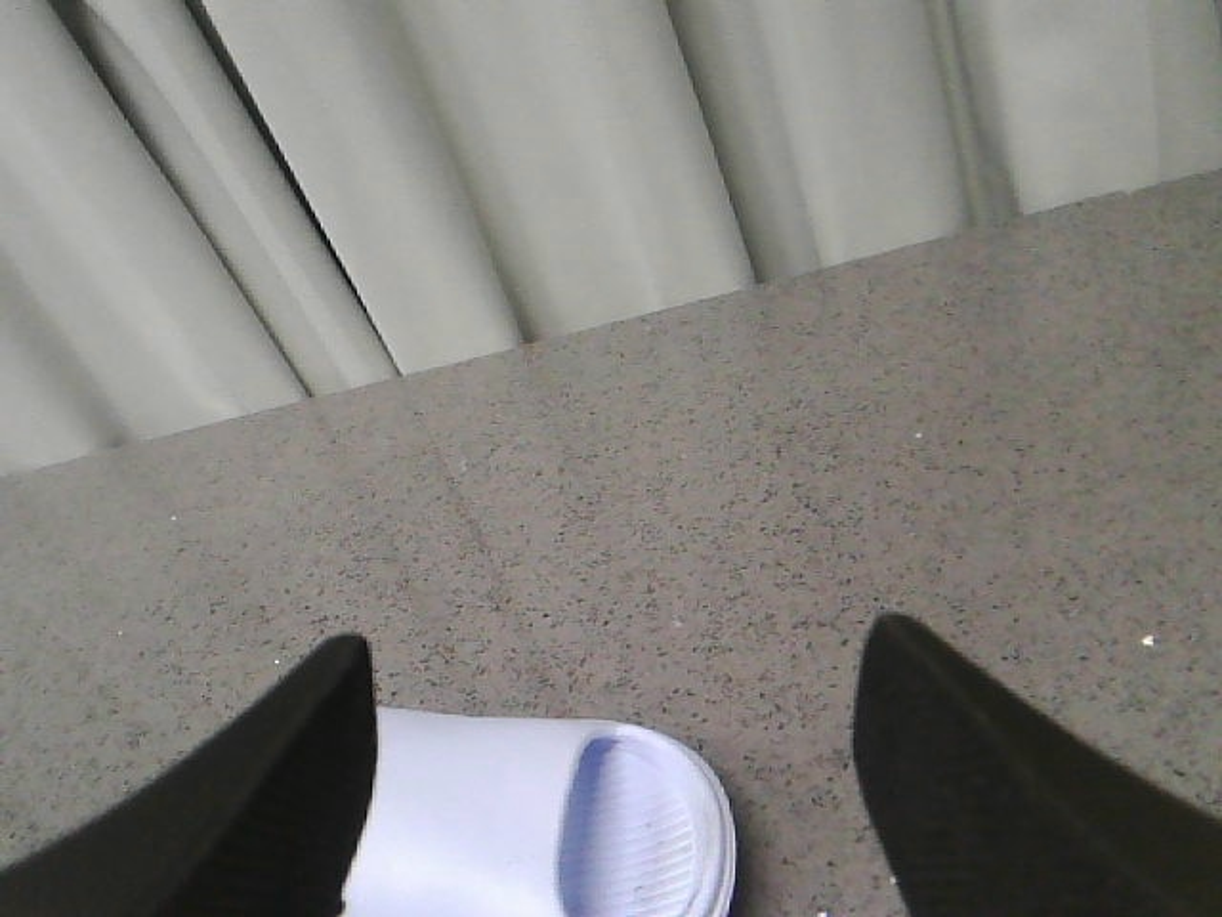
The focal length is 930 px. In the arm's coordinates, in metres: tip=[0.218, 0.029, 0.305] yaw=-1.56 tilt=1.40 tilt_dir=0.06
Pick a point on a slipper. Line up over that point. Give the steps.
Slipper: pixel (499, 816)
Where the gripper would land: below the image
Offset right in the image ~ -0.085 m
Offset up in the image ~ 0.104 m
Image right, in the arm's axes = (cos(yaw), sin(yaw)) = (cos(-1.56), sin(-1.56)) = (0.011, -1.000)
Image up, in the arm's axes = (-sin(yaw), cos(yaw)) = (1.000, 0.011)
Move = offset right * image right + offset up * image up = -0.085 * (0.011, -1.000) + 0.104 * (1.000, 0.011) = (0.103, 0.086) m
Goal = tip + move = (0.218, 0.029) + (0.103, 0.086) = (0.321, 0.115) m
Distance to move = sqrt(0.103**2 + 0.086**2) = 0.134 m
Lined up already (within 0.02 m)? 0.134 >= 0.02, so no
